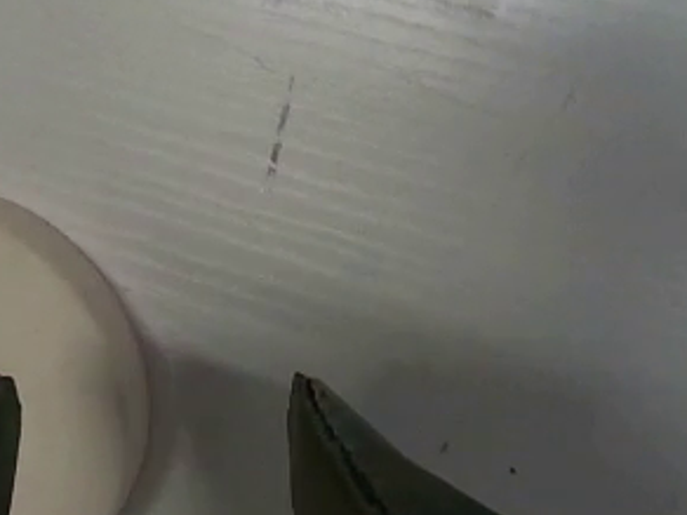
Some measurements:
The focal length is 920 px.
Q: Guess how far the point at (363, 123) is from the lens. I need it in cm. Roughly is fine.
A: 16 centimeters.
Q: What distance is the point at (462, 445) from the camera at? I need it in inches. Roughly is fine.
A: 7 inches.
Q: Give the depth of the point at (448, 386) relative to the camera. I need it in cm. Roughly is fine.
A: 17 centimeters.
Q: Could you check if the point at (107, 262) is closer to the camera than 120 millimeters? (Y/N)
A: N.
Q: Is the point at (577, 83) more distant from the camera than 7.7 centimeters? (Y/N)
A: Y.
